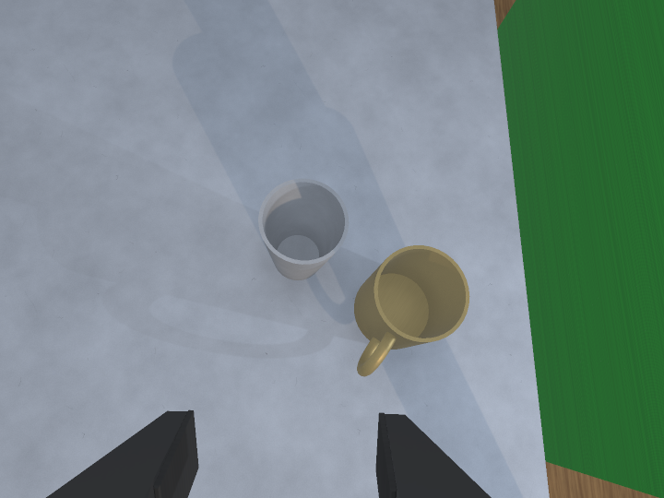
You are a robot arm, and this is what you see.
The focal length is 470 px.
Relative to the end effector, the mug at pixel <409, 302> falls on the right.
In this image, pixel <520, 402> sits on the gripper's right.
The fingertips would come level with the mug at pixel <409, 302> after a forward move of 0.321 metres.
In the left-right direction, pixel <49, 260> is displaced from the claw by 0.250 metres to the left.
For the cup at pixel <302, 226> versus pixel <30, 382>, the item nearer the tool tip is the cup at pixel <302, 226>.
